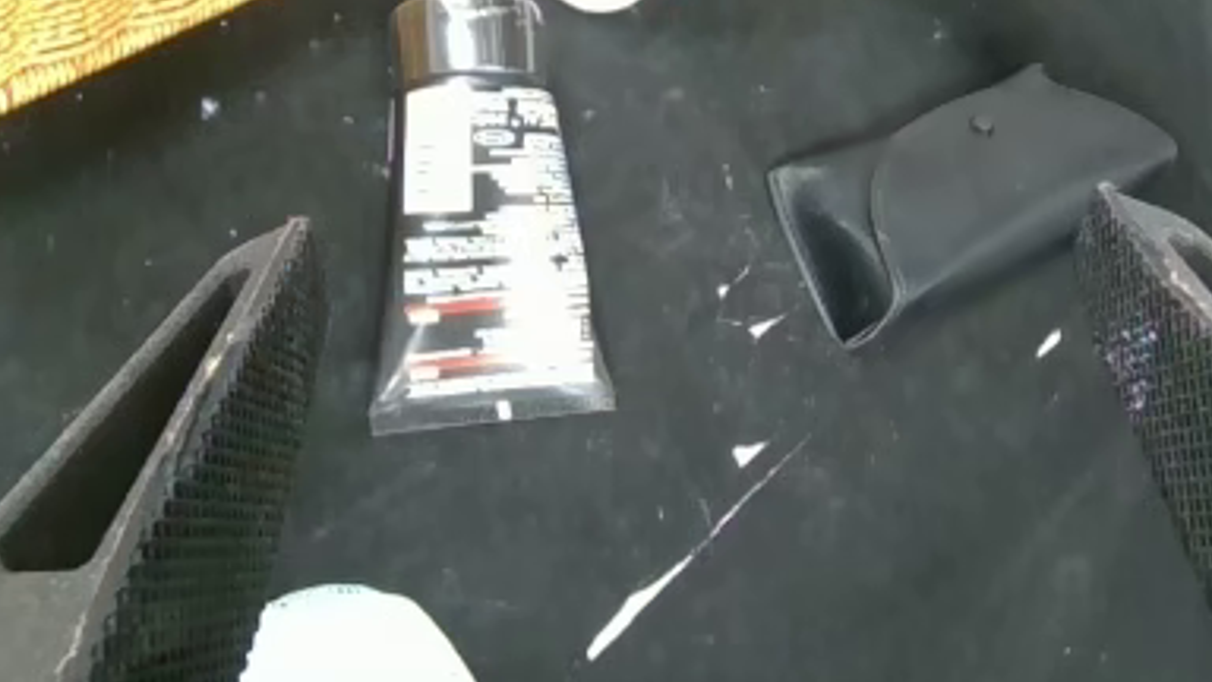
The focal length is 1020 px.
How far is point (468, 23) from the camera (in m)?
0.300
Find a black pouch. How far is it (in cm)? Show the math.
Location: (923, 209)
Opposite edges: (938, 109), (1015, 265)
Apparent size = √((1015 - 938)² + (265 - 109)²) = 174 px
True size ≈ 6.5 cm
Depth = focal length · true size / apparent size = 1020 · 6.5 / 174 = 38.1 cm
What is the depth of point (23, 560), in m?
0.076
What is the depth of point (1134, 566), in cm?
37.6
